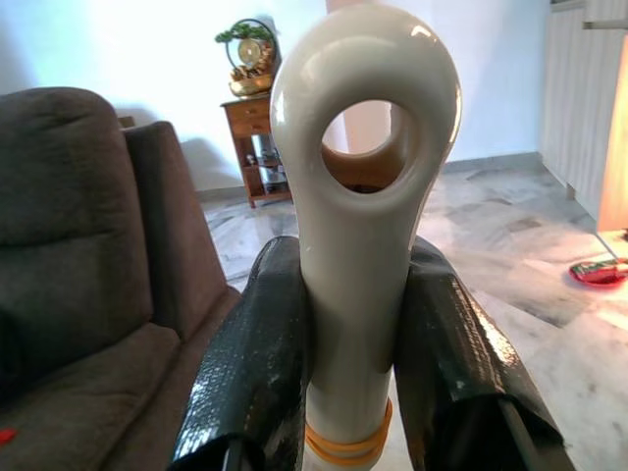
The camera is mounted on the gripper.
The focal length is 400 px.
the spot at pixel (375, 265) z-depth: 3 inches.
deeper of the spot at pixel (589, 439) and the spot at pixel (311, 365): The spot at pixel (589, 439).
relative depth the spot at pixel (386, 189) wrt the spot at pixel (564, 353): -41 inches.
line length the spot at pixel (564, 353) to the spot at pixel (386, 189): 50 inches.
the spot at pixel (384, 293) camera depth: 3 inches.
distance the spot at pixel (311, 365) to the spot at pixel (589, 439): 42 inches.
